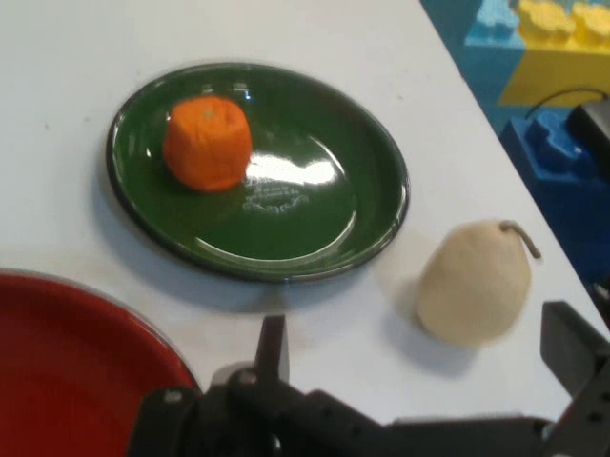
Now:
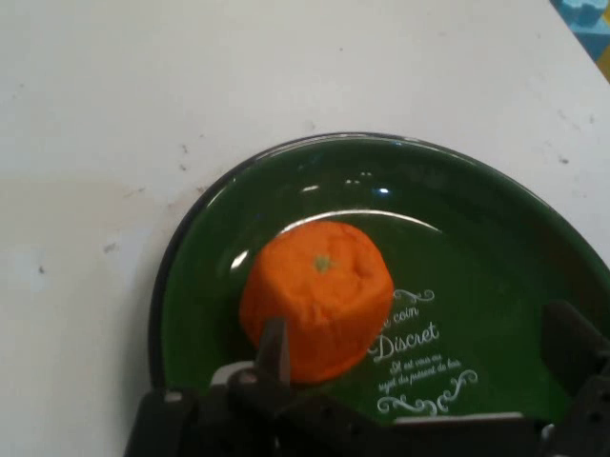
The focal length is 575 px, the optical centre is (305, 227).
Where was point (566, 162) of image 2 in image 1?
[401, 98]
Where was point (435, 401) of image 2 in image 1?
[278, 207]
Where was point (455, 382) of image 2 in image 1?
[293, 199]
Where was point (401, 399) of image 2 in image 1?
[258, 204]
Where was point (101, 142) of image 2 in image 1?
[84, 65]
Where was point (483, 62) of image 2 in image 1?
[356, 35]
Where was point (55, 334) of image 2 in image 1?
[53, 157]
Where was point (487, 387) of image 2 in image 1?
[313, 203]
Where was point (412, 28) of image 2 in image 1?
[308, 12]
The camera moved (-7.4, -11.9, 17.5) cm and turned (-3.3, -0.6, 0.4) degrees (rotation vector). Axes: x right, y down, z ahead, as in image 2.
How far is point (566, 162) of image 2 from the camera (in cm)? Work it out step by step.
Match in image 1: (401, 98)
Lens distortion: small
With the camera's turn undone = (401, 98) rotated by (3.3, 0.6, -0.4) degrees = (408, 62)
Parallax in x = 408 - 566 = -158 px
Pixels from centre = 408 - 305 = 103 px
Depth = (focal length · move right - pixels from centre · move ahead) / parallax = (575 · (-7.4) - 103 · 17.5) / (-158) = (-4255 - 1802.5) / (-158) = -6057.5 / (-158) = 38.3 cm
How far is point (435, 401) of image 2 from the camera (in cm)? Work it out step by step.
Match in image 1: (278, 207)
Lens distortion: small
With the camera's turn undone = (278, 207) rotated by (3.3, 0.6, -0.4) degrees = (284, 174)
Parallax in y = 174 - 401 = -227 px
Pixels from centre = 174 - 227 = -53 px
Depth = (focal length · move down - pixels from centre · move ahead) / parallax = (575 · (-11.9) - (-53) · 17.5) / (-227) = (-6842.5 - (-927.5)) / (-227) = -5915 / (-227) = 26.1 cm
